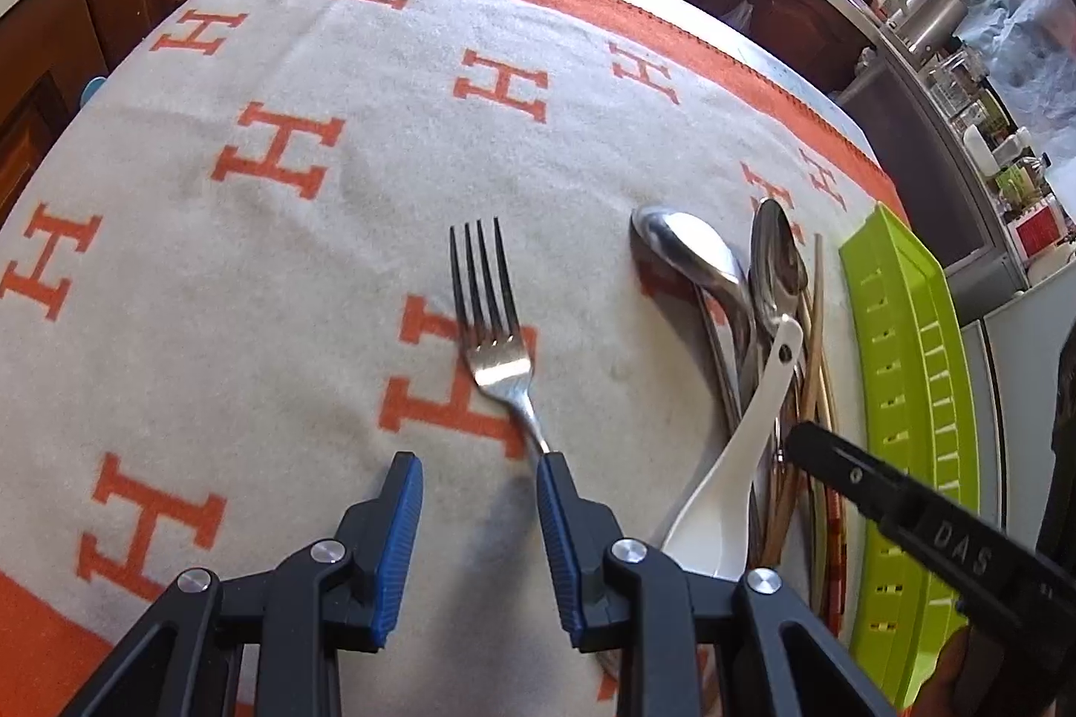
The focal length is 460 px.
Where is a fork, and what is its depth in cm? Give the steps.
Pixel: (494, 352)
Edge pixels: (460, 349), (522, 334)
Span in the image = √((522 - 460)² + (349 - 334)²) = 64 px
Actual span ≈ 2.1 cm
Depth = focal length × actual span / span in the image = 460 × 2.1 / 64 = 15.1 cm
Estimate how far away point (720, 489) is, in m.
0.142
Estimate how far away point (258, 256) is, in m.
0.140
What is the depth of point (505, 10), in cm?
22.9
